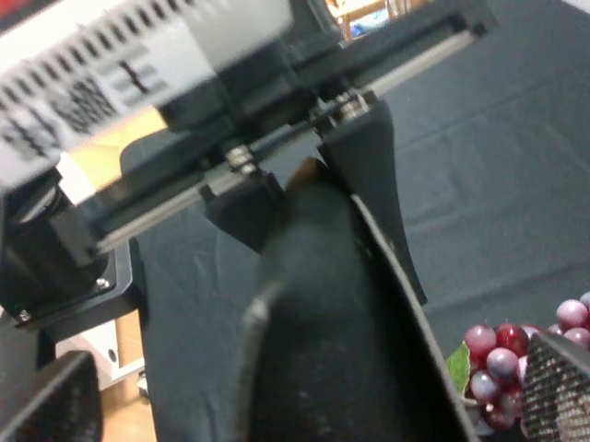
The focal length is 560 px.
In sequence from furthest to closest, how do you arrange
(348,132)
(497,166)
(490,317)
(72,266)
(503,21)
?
(503,21) > (497,166) > (72,266) > (490,317) > (348,132)

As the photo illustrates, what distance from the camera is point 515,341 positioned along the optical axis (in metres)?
0.351

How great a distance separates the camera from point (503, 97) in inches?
24.42

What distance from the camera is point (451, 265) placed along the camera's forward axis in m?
0.484

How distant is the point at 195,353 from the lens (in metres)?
0.489

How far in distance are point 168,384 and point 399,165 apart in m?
0.312

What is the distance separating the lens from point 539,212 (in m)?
0.501

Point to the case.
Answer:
(323, 322)

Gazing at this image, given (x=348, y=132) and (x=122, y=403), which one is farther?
(x=122, y=403)

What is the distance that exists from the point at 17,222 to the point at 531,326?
399 mm

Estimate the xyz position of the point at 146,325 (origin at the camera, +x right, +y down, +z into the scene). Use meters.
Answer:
(-0.140, 0.096, 0.525)

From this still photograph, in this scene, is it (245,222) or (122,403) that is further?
(122,403)

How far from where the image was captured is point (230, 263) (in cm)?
55.1

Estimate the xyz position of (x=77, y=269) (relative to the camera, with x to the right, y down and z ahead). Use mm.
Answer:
(-188, 41, 488)

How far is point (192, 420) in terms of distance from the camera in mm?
447

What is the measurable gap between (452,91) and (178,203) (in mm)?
522

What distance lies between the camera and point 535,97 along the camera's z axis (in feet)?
1.995

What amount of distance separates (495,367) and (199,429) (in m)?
0.231
